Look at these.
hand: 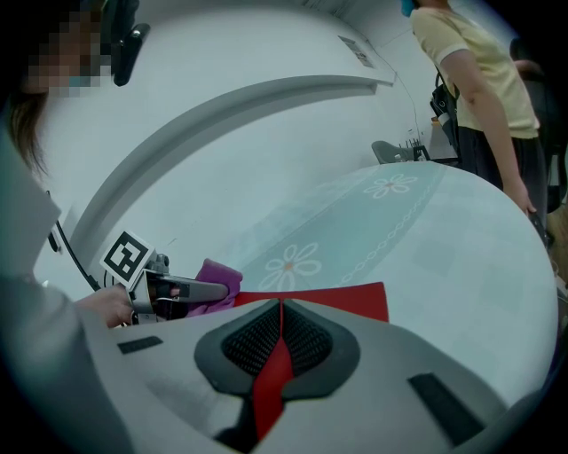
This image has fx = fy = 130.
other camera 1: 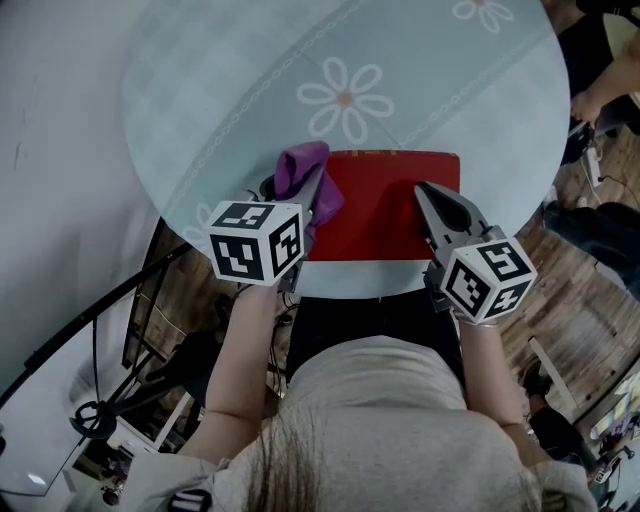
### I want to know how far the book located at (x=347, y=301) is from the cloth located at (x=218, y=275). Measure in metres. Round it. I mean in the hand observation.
It's about 0.19 meters.

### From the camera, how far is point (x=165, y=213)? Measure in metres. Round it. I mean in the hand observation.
Approximately 0.60 meters.

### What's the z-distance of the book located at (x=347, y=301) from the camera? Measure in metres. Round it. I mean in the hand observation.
It's roughly 0.11 meters from the lens.

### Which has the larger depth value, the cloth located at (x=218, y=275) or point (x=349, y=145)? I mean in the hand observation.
It would be point (x=349, y=145).

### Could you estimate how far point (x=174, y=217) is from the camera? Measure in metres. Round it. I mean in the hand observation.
Close to 0.62 meters.

